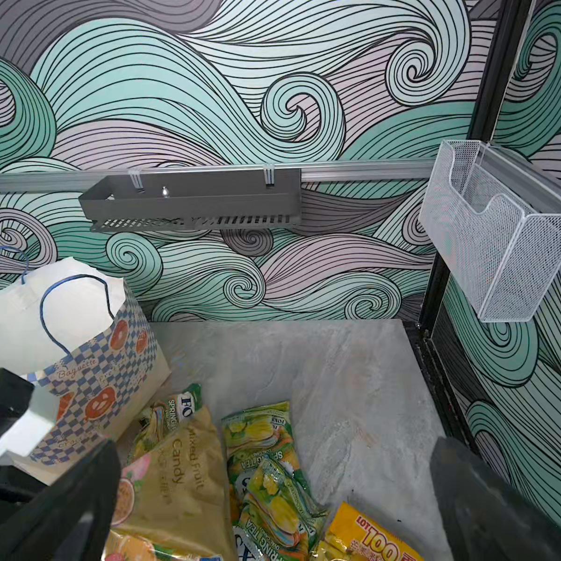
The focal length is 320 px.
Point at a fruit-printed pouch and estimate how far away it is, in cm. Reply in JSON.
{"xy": [282, 519], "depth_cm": 46.3}
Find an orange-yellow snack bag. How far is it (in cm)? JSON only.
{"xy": [356, 540], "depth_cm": 43.0}
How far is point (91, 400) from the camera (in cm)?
49.0
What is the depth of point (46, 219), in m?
0.770
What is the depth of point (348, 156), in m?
0.633
